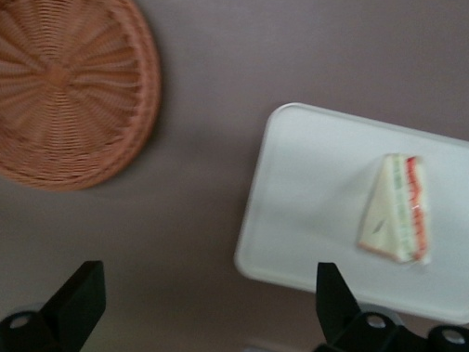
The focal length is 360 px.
(1) Find the gripper displacement, left-right and up-down in the camera view, that aligns it with the basket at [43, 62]. [cm] A rough figure will do.
Solution: left by 25 / up by 12
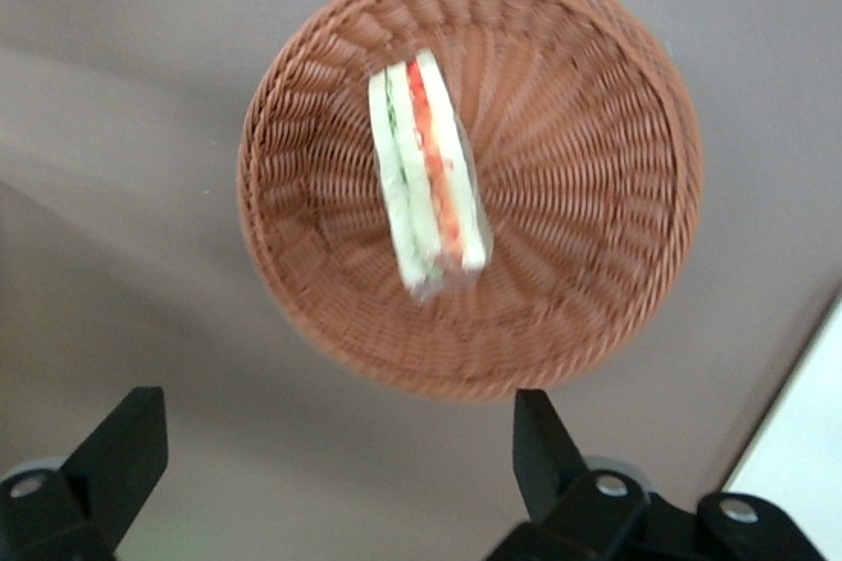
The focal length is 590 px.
(2) Find the gripper displacement, left-right and up-down in the camera view, that aligns it with the sandwich. [cm] A rough figure will do.
Solution: right by 4 / up by 4
